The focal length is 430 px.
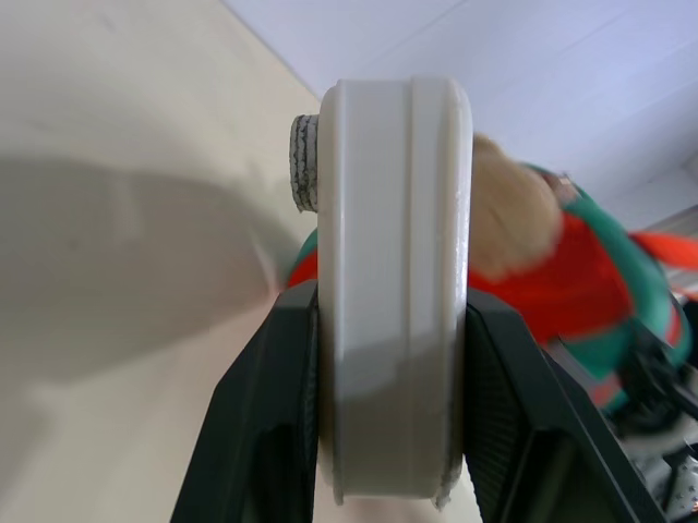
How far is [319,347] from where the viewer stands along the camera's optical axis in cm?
7.7

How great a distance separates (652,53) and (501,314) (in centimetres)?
99.0

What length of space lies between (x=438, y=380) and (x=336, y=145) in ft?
0.152

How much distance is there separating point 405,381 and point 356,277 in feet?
0.067

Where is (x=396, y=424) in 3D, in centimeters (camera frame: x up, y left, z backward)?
(-2.9, -0.9, -7.6)

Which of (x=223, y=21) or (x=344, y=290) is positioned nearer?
(x=344, y=290)

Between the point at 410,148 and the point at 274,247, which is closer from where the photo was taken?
the point at 410,148

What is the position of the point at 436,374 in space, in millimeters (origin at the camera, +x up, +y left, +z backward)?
(-20, -16, -74)

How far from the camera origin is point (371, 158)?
3.08 inches

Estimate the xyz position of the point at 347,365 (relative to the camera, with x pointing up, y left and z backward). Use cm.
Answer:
(-1.8, 0.0, -7.5)

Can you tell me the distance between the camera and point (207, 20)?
0.371m

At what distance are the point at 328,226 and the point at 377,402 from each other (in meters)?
0.033

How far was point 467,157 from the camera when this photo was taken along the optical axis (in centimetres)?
7.8

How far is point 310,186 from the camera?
0.295ft

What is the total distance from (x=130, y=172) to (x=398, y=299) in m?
0.193

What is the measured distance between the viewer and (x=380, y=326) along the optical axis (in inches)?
2.93

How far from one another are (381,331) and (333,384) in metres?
0.013

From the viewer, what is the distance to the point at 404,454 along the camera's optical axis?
2.99 inches

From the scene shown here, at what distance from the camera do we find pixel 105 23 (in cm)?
25.0

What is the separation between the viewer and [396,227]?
0.250 feet

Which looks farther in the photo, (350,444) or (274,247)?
(274,247)
